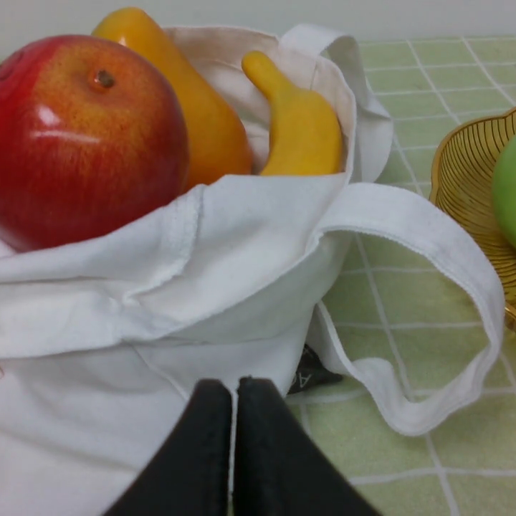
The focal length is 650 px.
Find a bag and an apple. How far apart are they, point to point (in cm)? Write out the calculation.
Bag: at (102, 322), depth ~ 20.9 cm
Apple: at (74, 140), depth ~ 19.9 cm
Difference in the image plane ~ 5.7 cm
Depth difference = 20.9 - 19.9 = 1.0 cm
Straight-line distance = sqrt(difference in the image plane**2 + depth difference**2) = sqrt(5.7**2 + 1.0**2) = 5.8 cm
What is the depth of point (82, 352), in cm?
21.8
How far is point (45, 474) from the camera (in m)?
0.224
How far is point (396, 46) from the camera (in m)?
0.561
